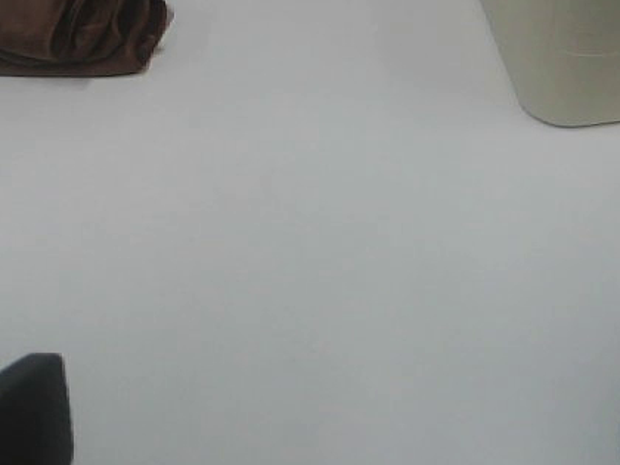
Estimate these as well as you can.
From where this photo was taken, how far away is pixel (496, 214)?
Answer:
42.7 centimeters.
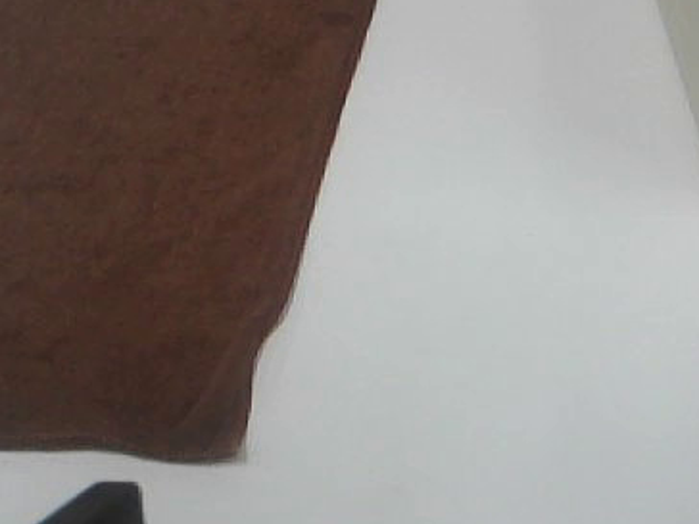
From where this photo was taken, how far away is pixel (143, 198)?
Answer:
49.0 centimeters.
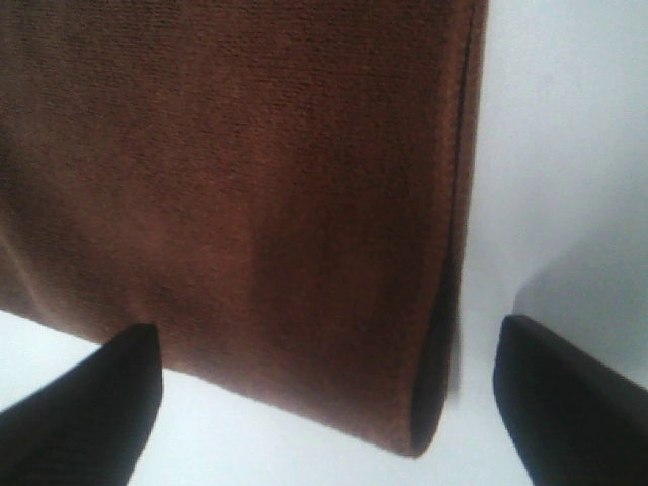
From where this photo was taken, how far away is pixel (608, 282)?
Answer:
11.9 centimeters.
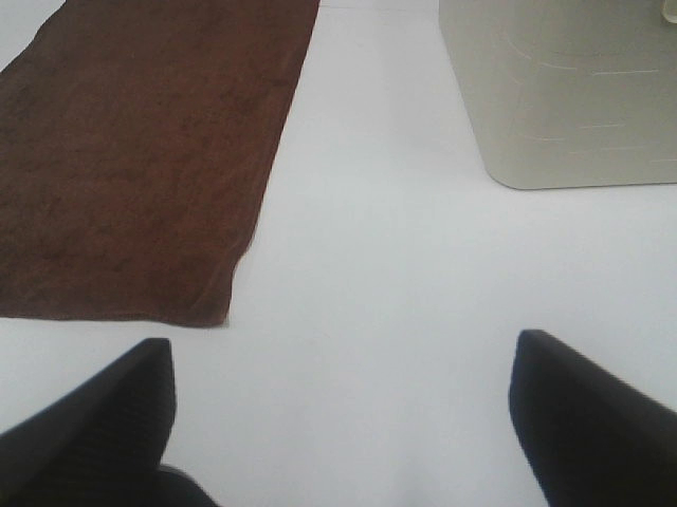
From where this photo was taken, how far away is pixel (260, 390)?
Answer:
36.0 centimeters.
